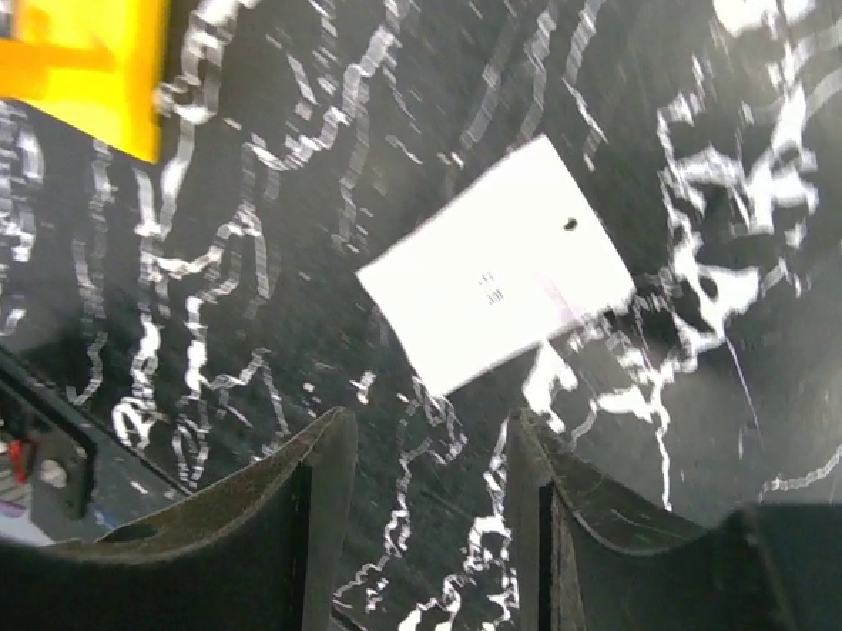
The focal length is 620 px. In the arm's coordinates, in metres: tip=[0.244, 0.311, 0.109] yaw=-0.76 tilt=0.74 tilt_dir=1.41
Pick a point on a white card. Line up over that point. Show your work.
White card: pixel (506, 271)
Going straight down, the gripper lands at: (549, 333)
Gap right in the picture ≈ -0.017 m
Gap up in the picture ≈ 0.022 m
Picture right, in the arm's axes = (cos(yaw), sin(yaw)) = (cos(-0.76), sin(-0.76)) = (0.725, -0.689)
Picture up, in the arm's axes = (-sin(yaw), cos(yaw)) = (0.689, 0.725)
Move = gap right * picture right + gap up * picture up = -0.017 * (0.725, -0.689) + 0.022 * (0.689, 0.725) = (0.003, 0.028) m
New position = tip + move = (0.244, 0.311) + (0.003, 0.028) = (0.247, 0.339) m
Length of the move = sqrt(0.003^2 + 0.028^2) = 0.028 m
Already lined up (within 0.02 m)? 0.028 >= 0.02, so no
